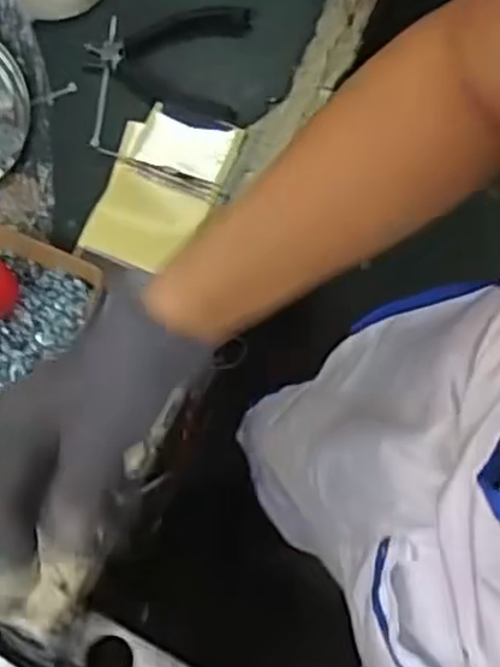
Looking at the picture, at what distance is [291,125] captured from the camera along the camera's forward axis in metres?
0.68

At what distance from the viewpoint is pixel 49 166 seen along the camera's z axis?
0.65m

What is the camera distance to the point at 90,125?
68.3 centimetres

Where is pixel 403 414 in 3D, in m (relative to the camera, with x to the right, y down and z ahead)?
(0.077, 0.040, 0.422)

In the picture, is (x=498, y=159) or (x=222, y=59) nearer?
(x=498, y=159)

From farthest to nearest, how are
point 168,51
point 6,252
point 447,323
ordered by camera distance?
point 168,51, point 6,252, point 447,323

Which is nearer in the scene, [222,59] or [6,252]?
[6,252]

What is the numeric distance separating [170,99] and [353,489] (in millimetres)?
406

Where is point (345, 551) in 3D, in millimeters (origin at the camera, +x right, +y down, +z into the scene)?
(51, 122, 459)

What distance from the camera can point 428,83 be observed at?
0.37 meters

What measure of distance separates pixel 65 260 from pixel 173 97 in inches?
7.69

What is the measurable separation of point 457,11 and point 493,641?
0.27 metres

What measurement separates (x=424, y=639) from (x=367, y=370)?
0.535 feet

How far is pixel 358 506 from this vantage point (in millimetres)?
436

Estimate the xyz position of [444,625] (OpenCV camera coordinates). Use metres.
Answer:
(0.086, 0.132, 0.379)

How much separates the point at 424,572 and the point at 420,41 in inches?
9.69

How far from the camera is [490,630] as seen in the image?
0.33 m

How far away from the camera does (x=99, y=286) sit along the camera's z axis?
600 mm

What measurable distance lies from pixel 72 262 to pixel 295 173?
0.28 metres

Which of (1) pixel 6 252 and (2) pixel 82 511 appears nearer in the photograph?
(2) pixel 82 511

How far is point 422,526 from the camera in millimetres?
389

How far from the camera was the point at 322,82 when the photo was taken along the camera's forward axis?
0.70m

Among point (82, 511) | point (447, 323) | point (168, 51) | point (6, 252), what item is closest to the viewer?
point (82, 511)
